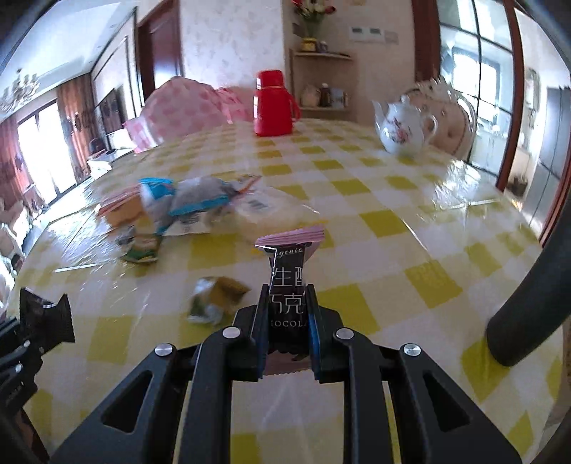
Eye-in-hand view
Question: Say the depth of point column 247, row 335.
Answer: 7.8 cm

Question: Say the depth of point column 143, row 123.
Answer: 95.7 cm

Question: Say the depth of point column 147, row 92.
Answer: 175.3 cm

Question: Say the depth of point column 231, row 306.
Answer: 17.3 cm

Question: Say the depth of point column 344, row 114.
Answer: 126.0 cm

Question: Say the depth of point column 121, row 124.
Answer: 234.7 cm

